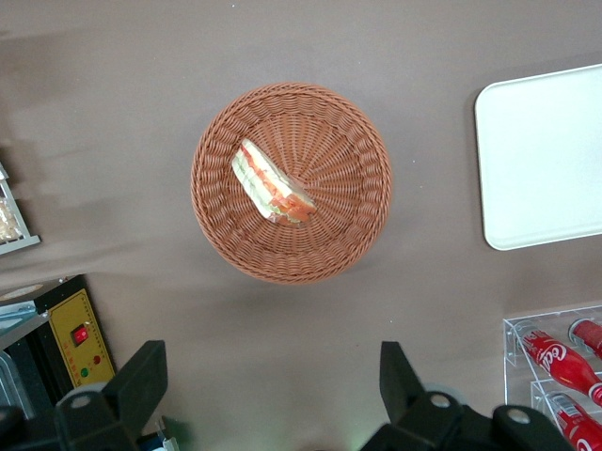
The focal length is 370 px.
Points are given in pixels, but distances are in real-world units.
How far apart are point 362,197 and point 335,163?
0.069 m

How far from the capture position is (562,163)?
581 millimetres

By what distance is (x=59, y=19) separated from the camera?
0.538m

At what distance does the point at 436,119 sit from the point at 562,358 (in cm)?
40.3

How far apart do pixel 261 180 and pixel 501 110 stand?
392 mm

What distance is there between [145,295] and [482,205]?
58.6cm

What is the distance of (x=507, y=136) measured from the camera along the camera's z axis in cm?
57.3

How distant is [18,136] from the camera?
0.571m

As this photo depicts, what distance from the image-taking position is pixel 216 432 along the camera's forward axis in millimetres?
680

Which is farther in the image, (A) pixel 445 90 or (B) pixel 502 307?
(B) pixel 502 307

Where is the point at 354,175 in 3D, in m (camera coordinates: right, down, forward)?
(0.079, -0.086, 0.570)

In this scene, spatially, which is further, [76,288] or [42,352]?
[76,288]

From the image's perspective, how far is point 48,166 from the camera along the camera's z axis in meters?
0.581

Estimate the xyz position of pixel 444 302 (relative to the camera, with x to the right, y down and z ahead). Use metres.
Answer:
(0.244, 0.124, 0.631)

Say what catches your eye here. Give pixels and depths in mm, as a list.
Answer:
- sandwich [271,183]: 477 mm
- basket [362,236]: 557 mm
- tray [546,160]: 580 mm

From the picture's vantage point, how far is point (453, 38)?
546mm

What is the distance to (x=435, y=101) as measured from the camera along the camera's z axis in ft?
1.851
